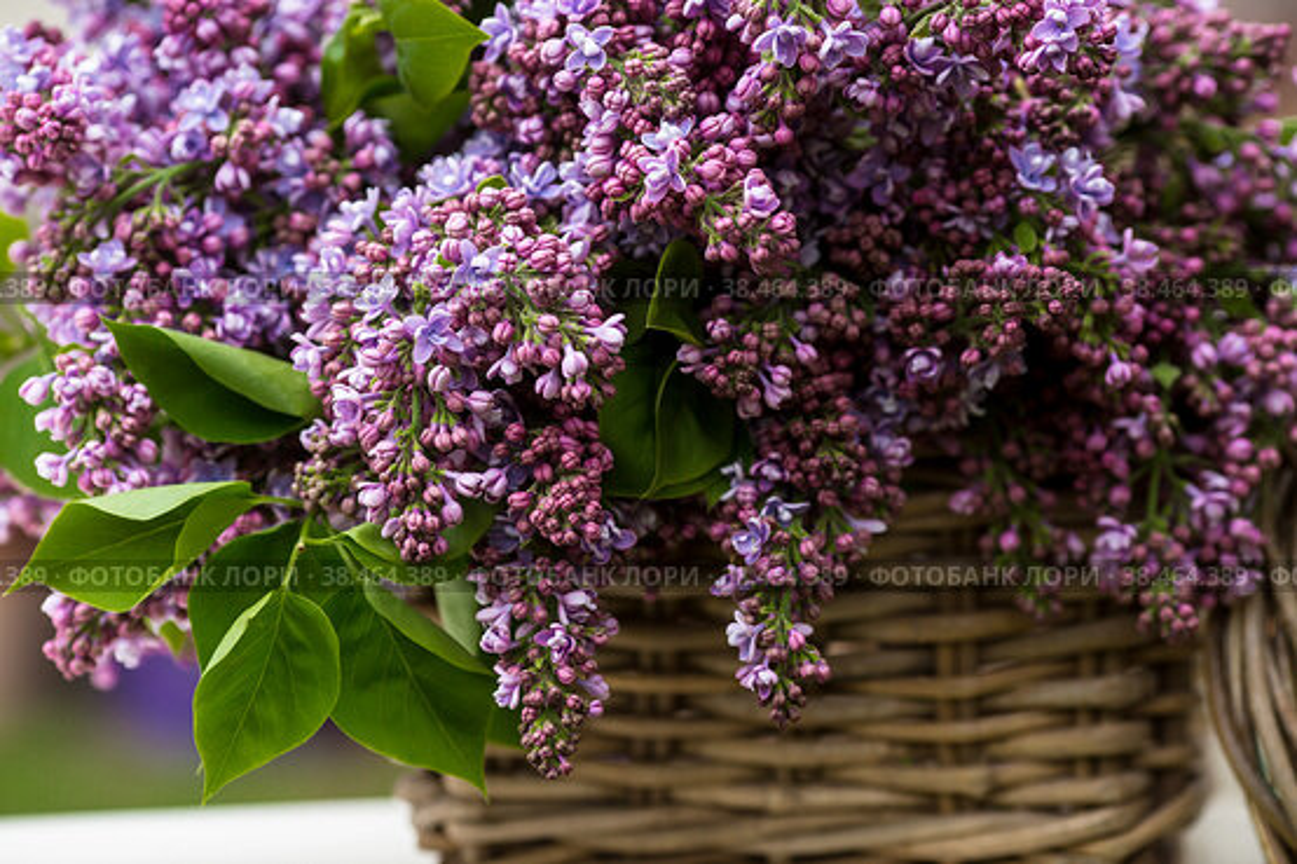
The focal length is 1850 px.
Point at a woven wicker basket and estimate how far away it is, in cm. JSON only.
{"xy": [865, 745], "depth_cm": 61.0}
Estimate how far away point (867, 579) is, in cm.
59.8
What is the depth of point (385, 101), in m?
0.600
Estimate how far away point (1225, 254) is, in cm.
61.2
